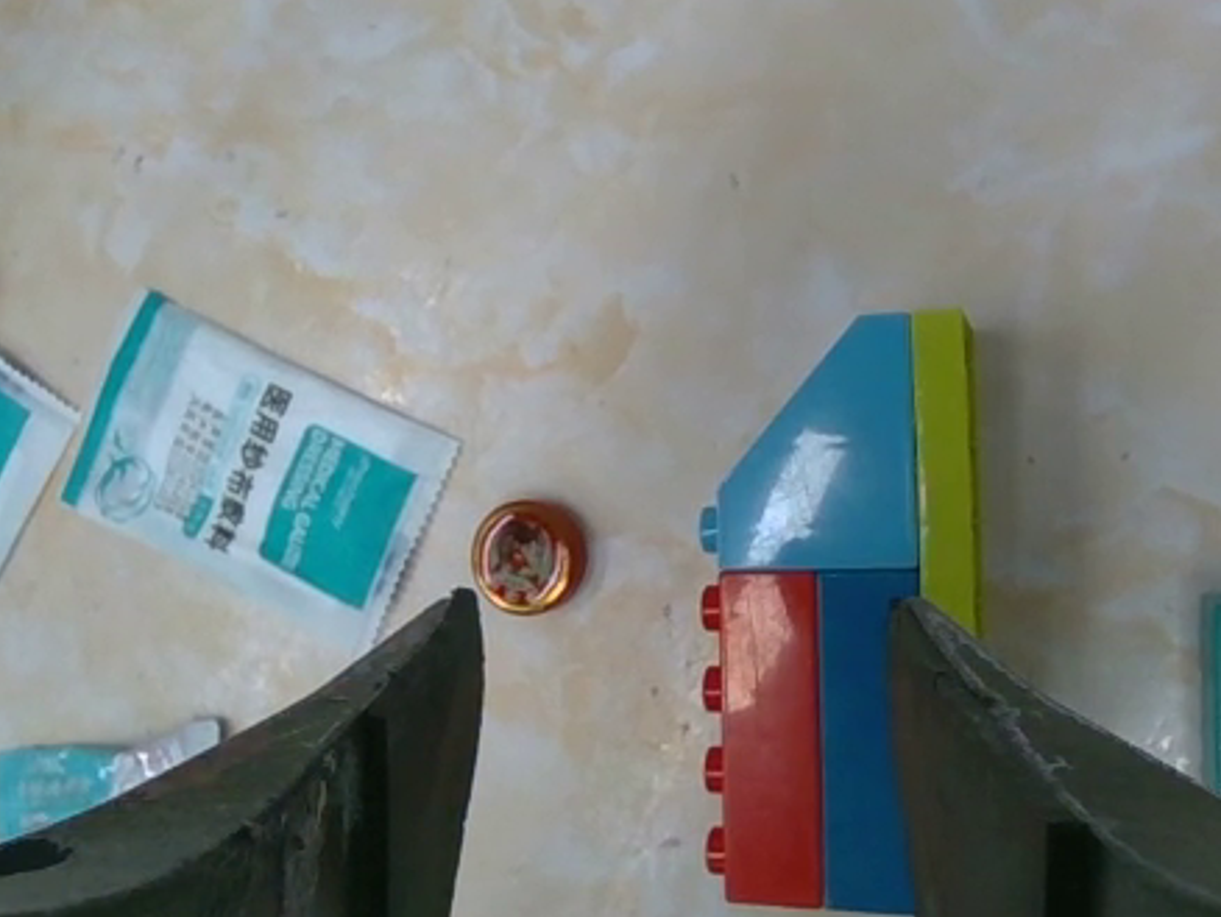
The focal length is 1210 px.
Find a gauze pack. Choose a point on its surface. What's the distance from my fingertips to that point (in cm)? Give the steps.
Where the fingertips would meet: at (682, 623), depth ≈ 14.9 cm
Gauze pack: at (249, 464), depth ≈ 29.7 cm
Forward = object depth - fingertip depth = 29.7 - 14.9 = 14.8 cm
Right of the fingertips ≈ -11.1 cm
Down from the fingertips ≈ -1.9 cm
Distance = √(forward² + right² + down²) = √(14.8² + (-11.1)² + (-1.9)²) = 18.6 cm
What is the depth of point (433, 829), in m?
0.12
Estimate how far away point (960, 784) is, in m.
0.11
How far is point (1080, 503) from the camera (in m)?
0.24
